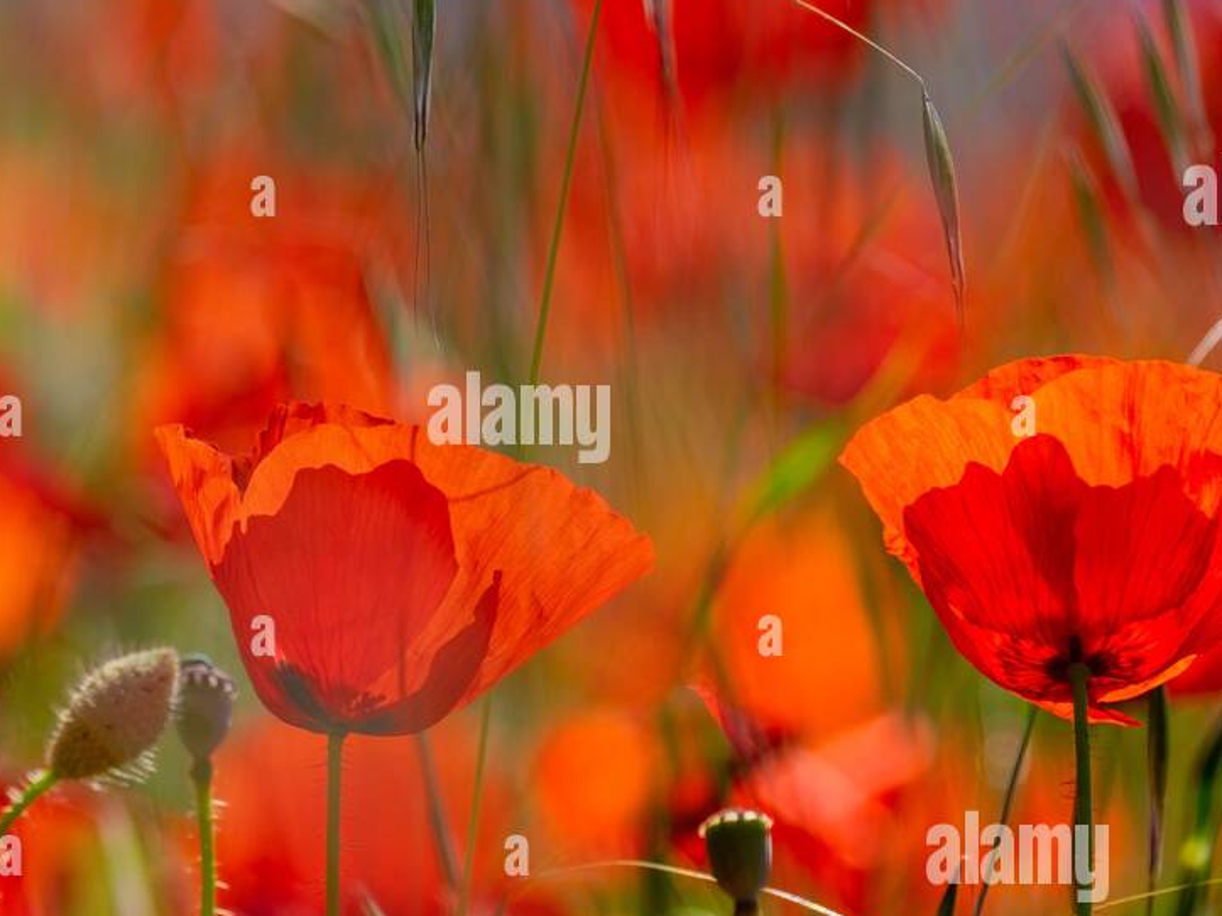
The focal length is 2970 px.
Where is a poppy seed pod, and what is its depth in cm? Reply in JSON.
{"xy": [115, 717], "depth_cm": 37.9}
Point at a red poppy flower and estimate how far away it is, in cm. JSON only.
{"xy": [392, 563], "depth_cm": 37.2}
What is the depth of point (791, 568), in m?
0.441
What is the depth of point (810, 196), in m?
0.460
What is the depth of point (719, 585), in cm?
44.1
